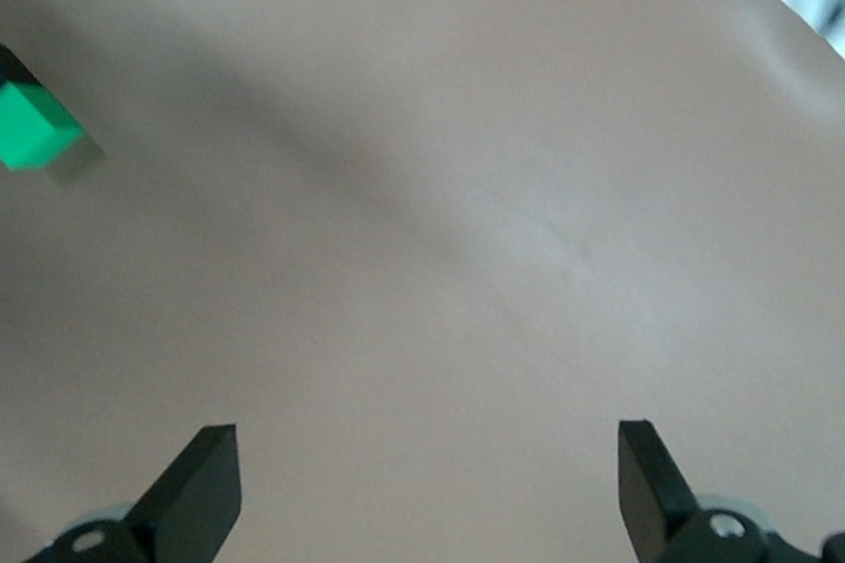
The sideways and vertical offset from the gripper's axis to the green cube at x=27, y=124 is 0.236 metres to the left and 0.078 metres up.
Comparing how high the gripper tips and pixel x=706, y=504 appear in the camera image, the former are higher.
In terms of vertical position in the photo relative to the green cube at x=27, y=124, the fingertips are further down.
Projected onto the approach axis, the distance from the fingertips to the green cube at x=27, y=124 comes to 0.207 metres.
